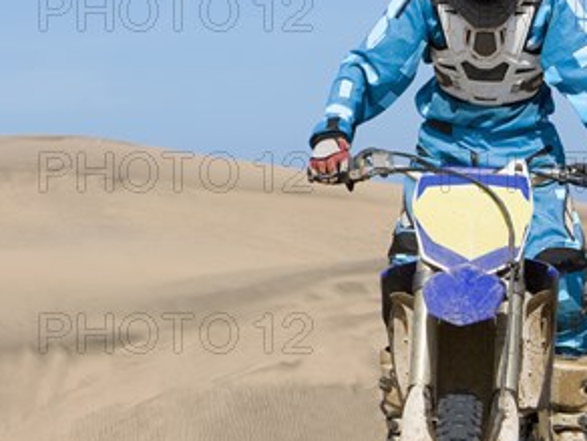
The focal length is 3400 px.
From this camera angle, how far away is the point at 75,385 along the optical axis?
2980cm

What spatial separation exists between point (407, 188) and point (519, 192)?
82 centimetres

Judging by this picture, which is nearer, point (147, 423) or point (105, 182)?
point (147, 423)

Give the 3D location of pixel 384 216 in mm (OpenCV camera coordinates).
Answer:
(1354, -60, 50416)

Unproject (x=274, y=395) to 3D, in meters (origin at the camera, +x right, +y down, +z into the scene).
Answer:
(-0.16, 1.43, 27.79)

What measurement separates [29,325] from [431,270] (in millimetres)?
21432

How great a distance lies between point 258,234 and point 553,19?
33819mm

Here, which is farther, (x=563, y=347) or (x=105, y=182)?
(x=105, y=182)

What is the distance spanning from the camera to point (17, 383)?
98.7 ft

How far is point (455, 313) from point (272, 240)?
117ft

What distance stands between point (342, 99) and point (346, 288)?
2022cm

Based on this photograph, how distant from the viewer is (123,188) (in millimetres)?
49643

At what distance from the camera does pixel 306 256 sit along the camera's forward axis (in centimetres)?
4491

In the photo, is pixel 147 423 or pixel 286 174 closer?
pixel 147 423

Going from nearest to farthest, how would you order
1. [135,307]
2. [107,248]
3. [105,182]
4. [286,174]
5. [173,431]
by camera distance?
[173,431]
[135,307]
[107,248]
[105,182]
[286,174]

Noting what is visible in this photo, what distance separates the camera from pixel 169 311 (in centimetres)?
3207

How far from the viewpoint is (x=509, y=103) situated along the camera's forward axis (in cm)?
1267

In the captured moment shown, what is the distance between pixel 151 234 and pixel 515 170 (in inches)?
1330

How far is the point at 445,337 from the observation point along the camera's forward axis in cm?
1084

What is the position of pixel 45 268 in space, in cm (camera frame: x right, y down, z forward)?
(-269, 52, 3684)

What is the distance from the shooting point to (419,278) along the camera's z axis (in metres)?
10.6

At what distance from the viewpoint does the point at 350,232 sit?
1902 inches

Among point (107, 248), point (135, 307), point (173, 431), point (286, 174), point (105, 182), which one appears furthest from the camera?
point (286, 174)
